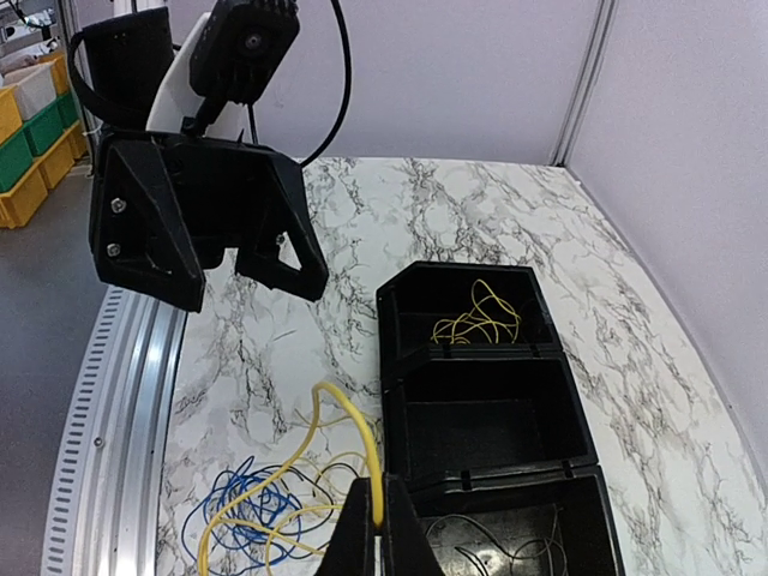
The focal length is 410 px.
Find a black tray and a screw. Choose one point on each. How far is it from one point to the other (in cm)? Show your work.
Black tray: pixel (427, 293), depth ≈ 47.5 cm
Screw: pixel (118, 204), depth ≈ 14.5 cm
Difference across the image ≈ 17.2 cm
Depth difference = 47.5 - 14.5 = 33.0 cm
Straight-line distance = √(difference across the image² + depth difference²) = √(17.2² + 33.0²) = 37.2 cm
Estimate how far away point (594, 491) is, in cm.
28.0
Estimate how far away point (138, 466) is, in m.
0.333
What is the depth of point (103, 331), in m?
0.437
